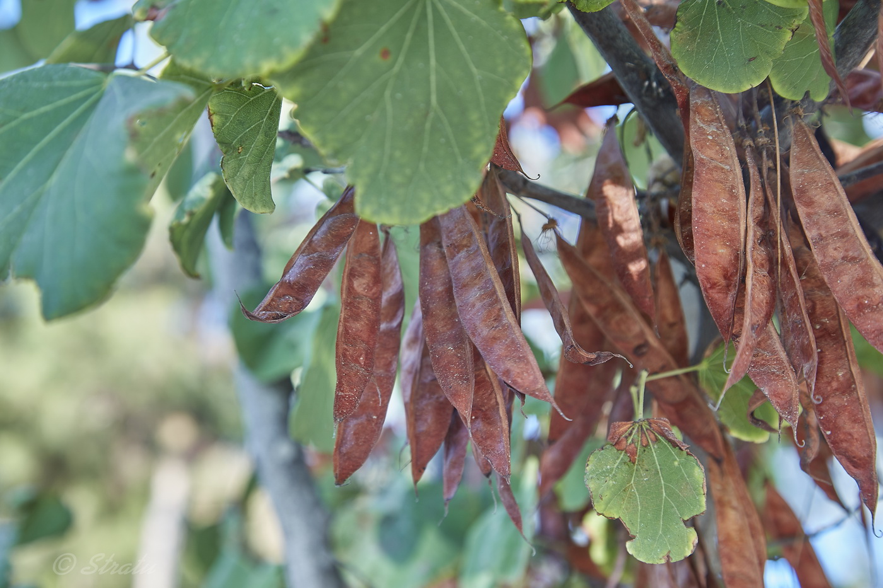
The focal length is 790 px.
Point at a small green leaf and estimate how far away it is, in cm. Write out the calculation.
Position in the image: (649, 489)
Edges: (622, 424), (677, 559)
Apparent size = √((677 - 622)² + (559 - 424)²) = 146 px
True size ≈ 4.7 cm
Depth = focal length × true size / apparent size = 790 × 4.7 / 146 = 25.4 cm
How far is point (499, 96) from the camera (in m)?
0.21
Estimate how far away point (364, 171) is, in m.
0.21
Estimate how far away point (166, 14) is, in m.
0.21
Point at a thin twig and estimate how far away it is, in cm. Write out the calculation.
Position in the image: (547, 194)
Edges: (500, 176), (594, 213)
Apparent size = √((594 - 500)² + (213 - 176)²) = 101 px
True size ≈ 3.9 cm
Depth = focal length × true size / apparent size = 790 × 3.9 / 101 = 30.5 cm
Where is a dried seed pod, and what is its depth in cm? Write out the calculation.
Position in the image: (716, 207)
Edges: (707, 89), (725, 340)
Apparent size = √((725 - 707)² + (340 - 89)²) = 252 px
True size ≈ 7.7 cm
Depth = focal length × true size / apparent size = 790 × 7.7 / 252 = 24.1 cm
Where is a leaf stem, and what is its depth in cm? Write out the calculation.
Position in the image: (675, 372)
Edges: (647, 379), (704, 365)
Apparent size = √((704 - 647)² + (379 - 365)²) = 59 px
True size ≈ 2.1 cm
Depth = focal length × true size / apparent size = 790 × 2.1 / 59 = 28.1 cm
